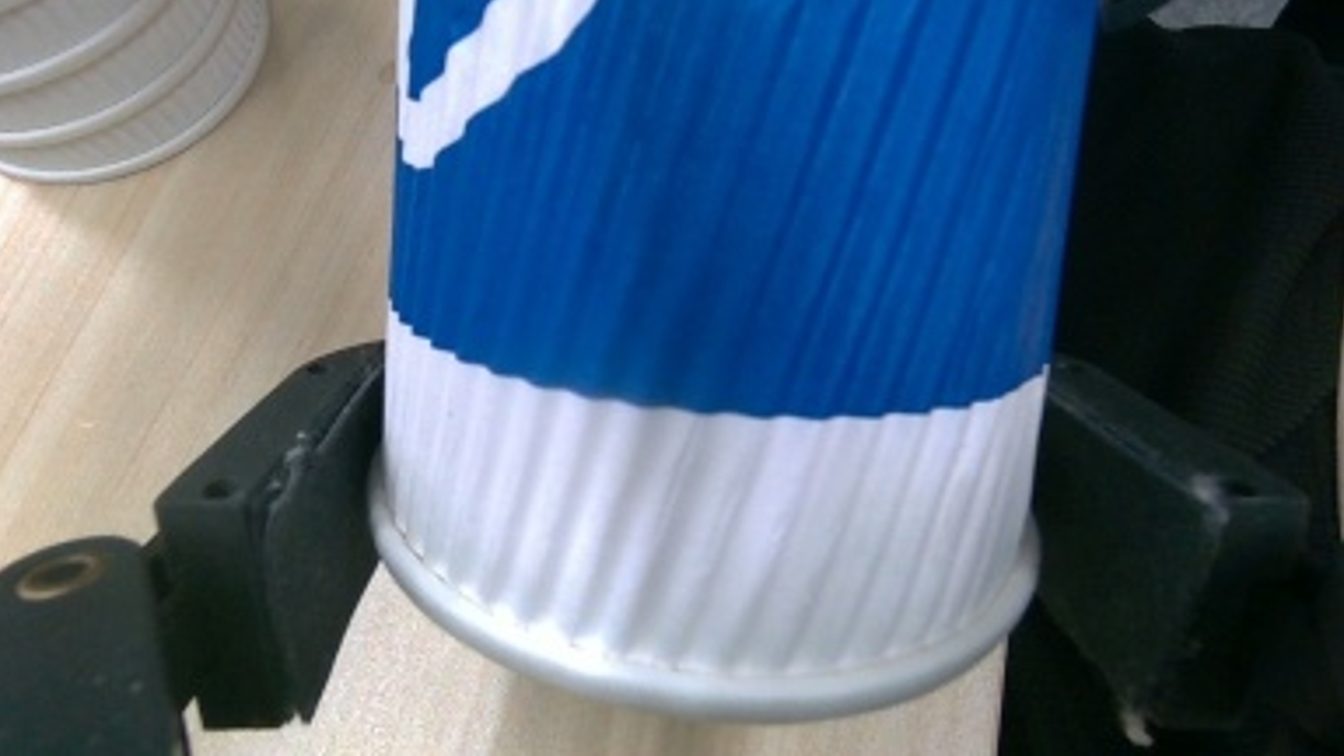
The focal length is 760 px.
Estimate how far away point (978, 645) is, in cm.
6.6
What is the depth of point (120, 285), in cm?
16.1
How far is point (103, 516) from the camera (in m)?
0.144
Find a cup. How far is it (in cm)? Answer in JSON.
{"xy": [743, 106], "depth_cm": 4.8}
